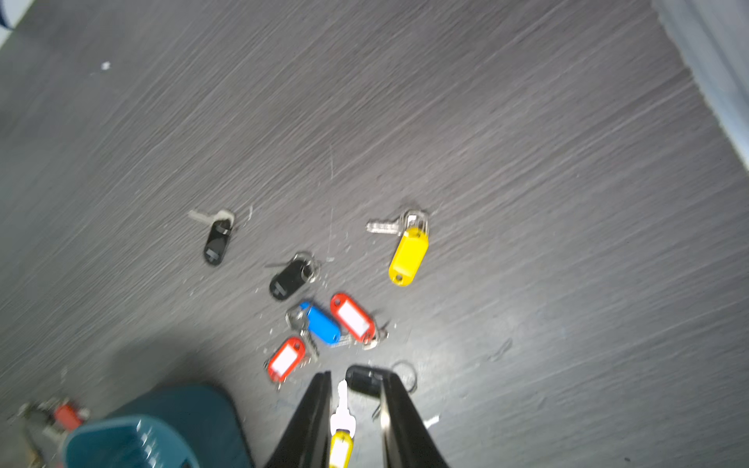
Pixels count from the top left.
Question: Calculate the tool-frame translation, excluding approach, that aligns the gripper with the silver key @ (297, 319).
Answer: Left 65 mm, then down 93 mm

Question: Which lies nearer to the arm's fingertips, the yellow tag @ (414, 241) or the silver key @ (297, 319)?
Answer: The yellow tag

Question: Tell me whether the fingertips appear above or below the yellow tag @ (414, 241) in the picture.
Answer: Below

